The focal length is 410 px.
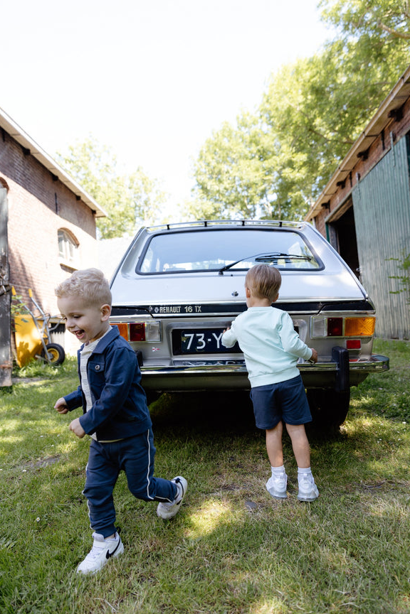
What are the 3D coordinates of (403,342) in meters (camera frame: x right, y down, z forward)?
(3.63, 0.66, 7.46)

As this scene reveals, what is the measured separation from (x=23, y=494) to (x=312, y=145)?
17.6 meters

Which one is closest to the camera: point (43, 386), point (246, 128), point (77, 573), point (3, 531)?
point (77, 573)

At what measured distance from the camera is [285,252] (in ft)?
10.7

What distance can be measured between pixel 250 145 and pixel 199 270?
29330 mm

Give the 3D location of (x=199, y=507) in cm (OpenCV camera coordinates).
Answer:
(-3, 107, 219)

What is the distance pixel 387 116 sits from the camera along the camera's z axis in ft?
25.9

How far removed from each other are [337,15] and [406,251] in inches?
390

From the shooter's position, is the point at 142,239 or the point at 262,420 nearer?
the point at 262,420

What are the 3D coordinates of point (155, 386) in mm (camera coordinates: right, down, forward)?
(-322, 516, 2654)

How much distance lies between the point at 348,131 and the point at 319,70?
2.48 m

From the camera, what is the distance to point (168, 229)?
144 inches

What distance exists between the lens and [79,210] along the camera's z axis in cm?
1408

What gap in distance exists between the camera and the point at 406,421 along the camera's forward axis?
11.1ft

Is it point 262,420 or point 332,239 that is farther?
point 332,239

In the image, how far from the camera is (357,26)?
12.8 m

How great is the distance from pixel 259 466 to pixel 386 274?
24.0 ft

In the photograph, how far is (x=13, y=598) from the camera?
5.13 ft

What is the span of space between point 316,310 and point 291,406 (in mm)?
666

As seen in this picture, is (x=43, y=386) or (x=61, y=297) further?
(x=43, y=386)

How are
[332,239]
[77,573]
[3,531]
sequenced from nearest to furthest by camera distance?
1. [77,573]
2. [3,531]
3. [332,239]

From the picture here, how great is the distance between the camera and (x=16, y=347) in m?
7.41

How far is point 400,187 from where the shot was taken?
789 centimetres
